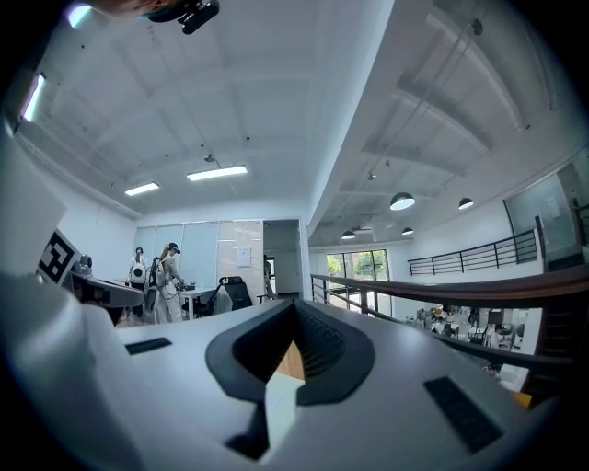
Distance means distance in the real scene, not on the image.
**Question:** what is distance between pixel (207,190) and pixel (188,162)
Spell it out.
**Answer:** Three feet

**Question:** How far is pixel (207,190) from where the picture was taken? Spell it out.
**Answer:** Eleven feet

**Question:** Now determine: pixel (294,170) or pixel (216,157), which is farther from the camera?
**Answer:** Pixel (294,170)

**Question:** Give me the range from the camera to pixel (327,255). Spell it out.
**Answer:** Twenty feet

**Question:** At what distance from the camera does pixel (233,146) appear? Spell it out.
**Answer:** Eight feet

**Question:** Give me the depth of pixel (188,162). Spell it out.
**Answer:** Nine feet

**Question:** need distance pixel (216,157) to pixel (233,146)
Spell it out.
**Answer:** Two feet

